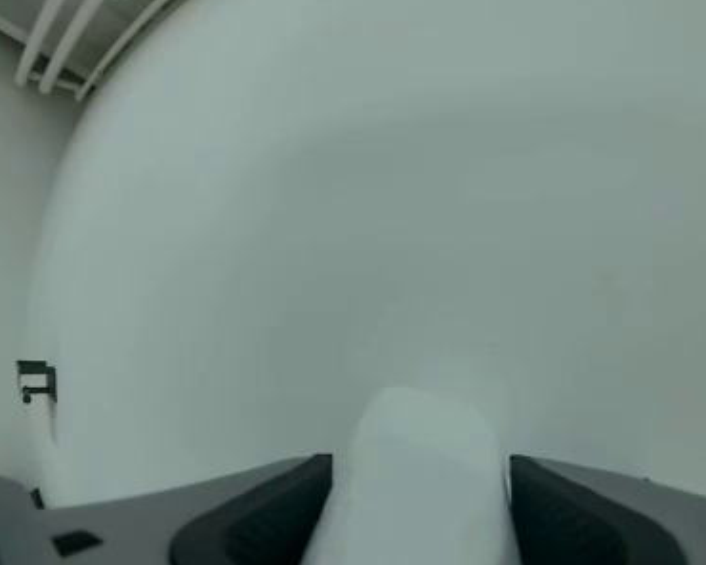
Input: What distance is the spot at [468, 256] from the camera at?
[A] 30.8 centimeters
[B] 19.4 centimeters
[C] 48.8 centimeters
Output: B
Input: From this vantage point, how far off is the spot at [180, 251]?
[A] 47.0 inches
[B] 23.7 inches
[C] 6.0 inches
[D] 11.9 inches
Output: D
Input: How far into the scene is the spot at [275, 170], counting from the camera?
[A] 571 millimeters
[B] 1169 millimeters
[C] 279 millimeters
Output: C
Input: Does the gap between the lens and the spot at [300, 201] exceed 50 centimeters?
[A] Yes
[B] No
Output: B
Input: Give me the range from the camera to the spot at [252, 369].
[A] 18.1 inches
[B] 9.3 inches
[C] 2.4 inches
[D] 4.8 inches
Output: B
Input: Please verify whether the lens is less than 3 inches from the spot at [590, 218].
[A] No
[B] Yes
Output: A
